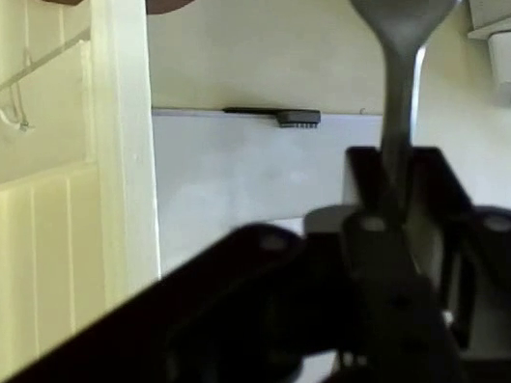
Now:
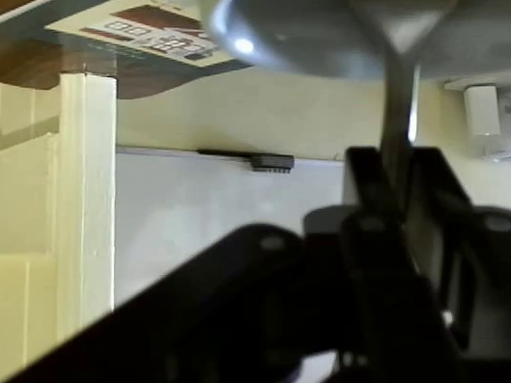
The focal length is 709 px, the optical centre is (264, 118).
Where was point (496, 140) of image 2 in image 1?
out of view
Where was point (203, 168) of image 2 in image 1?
[229, 127]
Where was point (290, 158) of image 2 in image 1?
[316, 113]
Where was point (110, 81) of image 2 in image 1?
out of view
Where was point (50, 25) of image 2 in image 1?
out of view
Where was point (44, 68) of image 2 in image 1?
out of view
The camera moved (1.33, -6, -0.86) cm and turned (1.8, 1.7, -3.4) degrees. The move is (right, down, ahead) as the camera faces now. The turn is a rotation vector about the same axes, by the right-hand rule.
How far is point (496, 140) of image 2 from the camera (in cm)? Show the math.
In image 1: out of view, so can't triangulate
Depth ~ 265.8 cm
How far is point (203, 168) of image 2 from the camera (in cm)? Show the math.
In image 1: (229, 127)
Lens distortion: small
With the camera's turn undone = (229, 127) rotated by (-1.8, -1.7, 3.4) degrees = (207, 147)
Parallax in y = 147 - 168 = -21 px
Pixels from centre = 147 - 118 = 29 px
Depth = (focal length * move down - pixels from centre * move ahead) / parallax = (709 * (-6) - 29 * (-0.86)) / (-21) = (-4254 - (-24.94)) / (-21) = -4229.06 / (-21) = 201.4 cm
